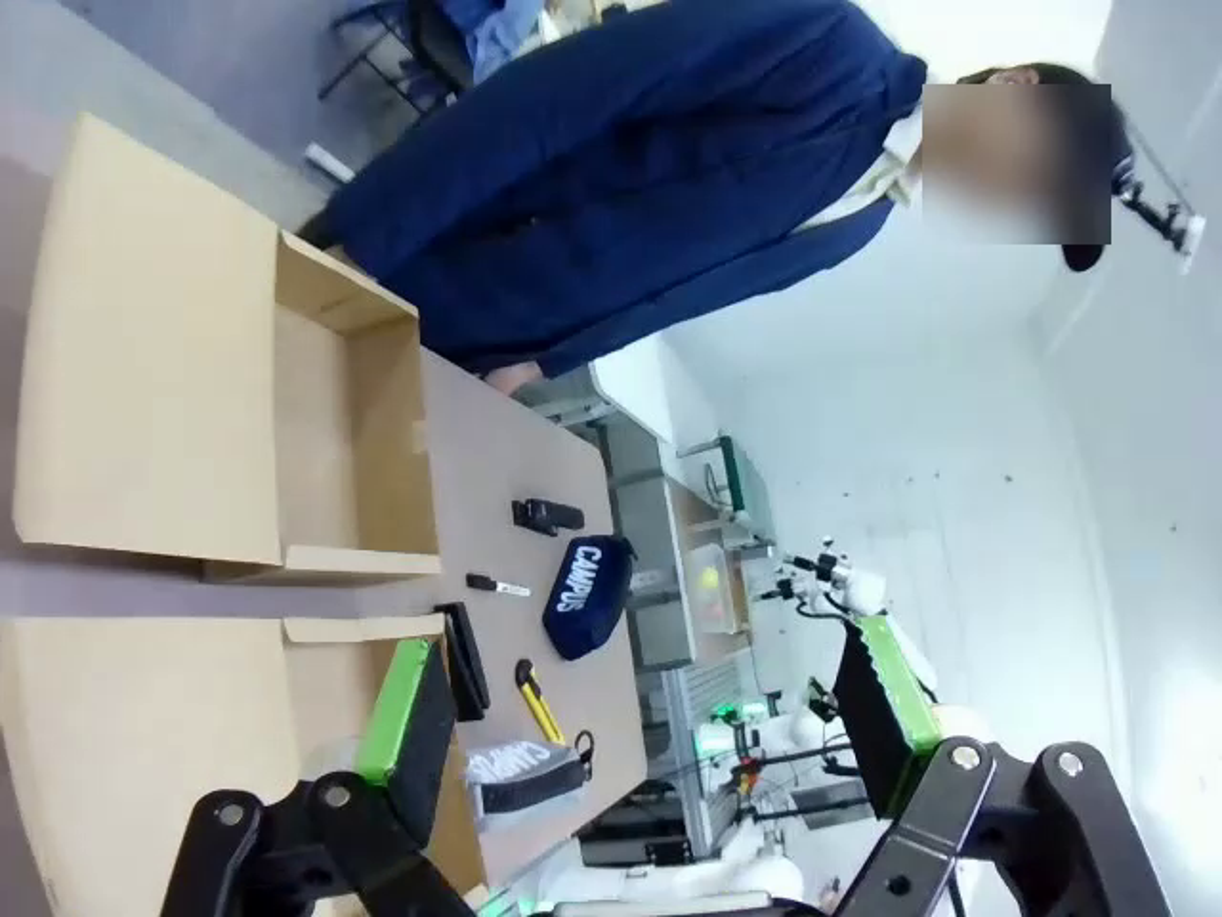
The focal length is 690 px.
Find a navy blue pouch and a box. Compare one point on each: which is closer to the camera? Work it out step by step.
Navy blue pouch: at (583, 610), depth ~ 93.7 cm
Box: at (222, 400), depth ~ 37.0 cm
Compare the depths: 37.0 < 93.7
Answer: box
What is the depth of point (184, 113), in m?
1.253
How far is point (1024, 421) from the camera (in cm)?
320.8
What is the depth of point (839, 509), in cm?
344.3
